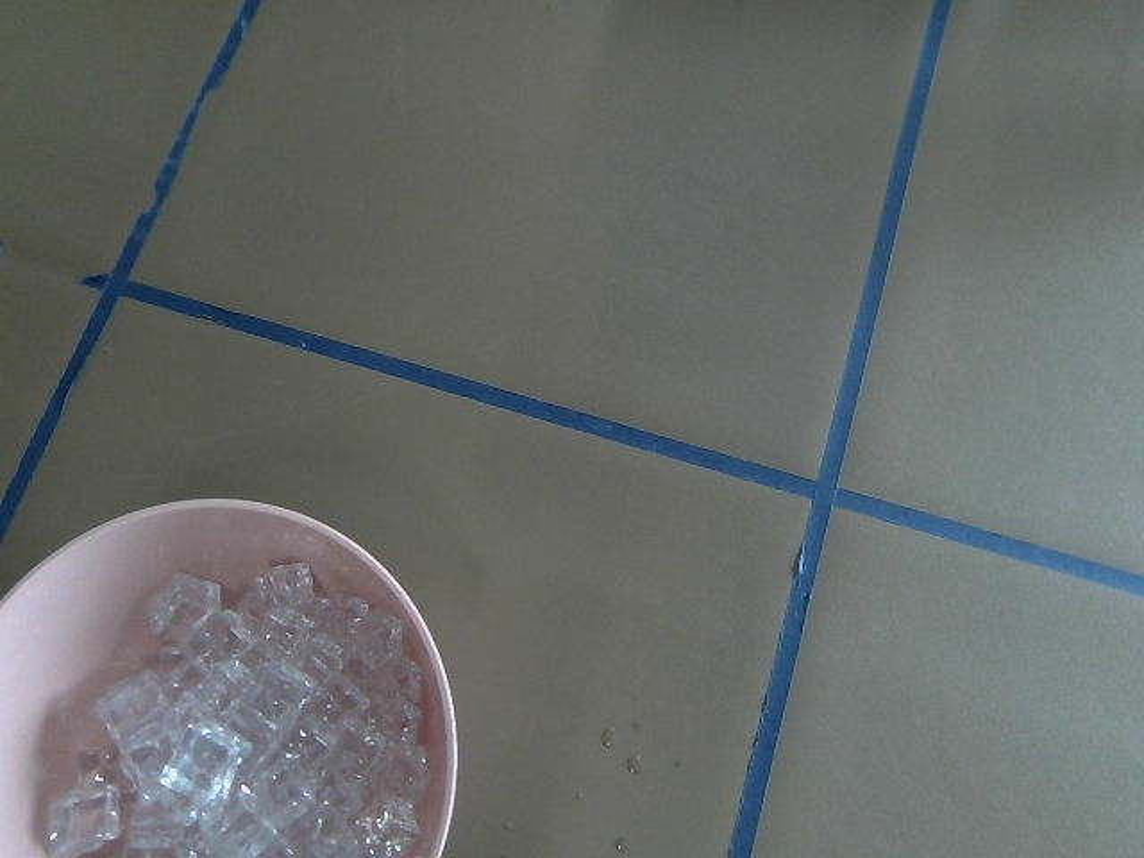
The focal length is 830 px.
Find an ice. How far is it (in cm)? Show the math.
Pixel: (84, 817)
Edge pixels: (50, 821), (118, 821)
Size in the image = 118 - 50 = 68 px
True size ~ 2.9 cm
Distance = focal length * true size / size in the image = 830 * 2.9 / 68 = 35.4 cm
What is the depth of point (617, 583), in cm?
41.9
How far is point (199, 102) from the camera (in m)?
0.487
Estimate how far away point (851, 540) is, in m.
0.424
